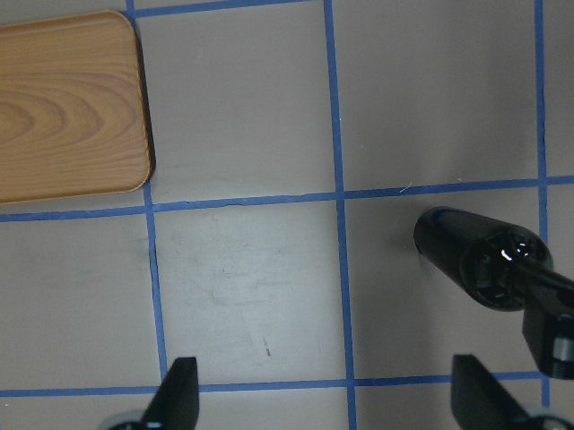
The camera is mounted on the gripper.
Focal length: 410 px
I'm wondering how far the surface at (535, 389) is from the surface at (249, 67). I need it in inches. 20.9
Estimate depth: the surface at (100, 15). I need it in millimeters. 505
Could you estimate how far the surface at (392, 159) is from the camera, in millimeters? 502
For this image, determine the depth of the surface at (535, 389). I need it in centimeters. 51.3
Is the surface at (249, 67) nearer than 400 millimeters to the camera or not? nope
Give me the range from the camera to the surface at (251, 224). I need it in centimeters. 51.8
